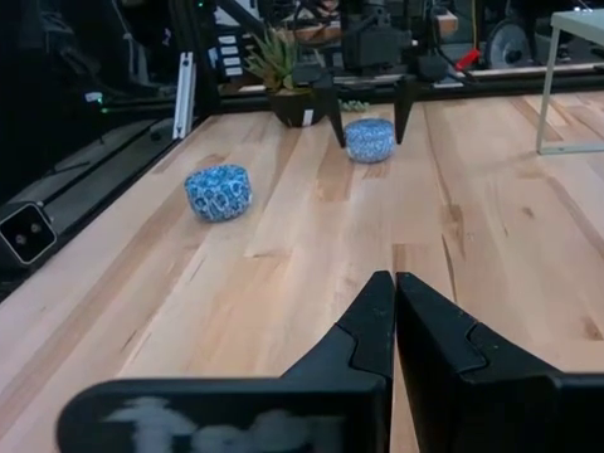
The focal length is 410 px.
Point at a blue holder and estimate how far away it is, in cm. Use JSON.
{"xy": [217, 186], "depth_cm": 39.0}
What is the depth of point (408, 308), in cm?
8.7
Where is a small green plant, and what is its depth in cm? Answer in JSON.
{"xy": [269, 63], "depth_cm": 62.8}
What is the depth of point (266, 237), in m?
0.379
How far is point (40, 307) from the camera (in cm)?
31.7
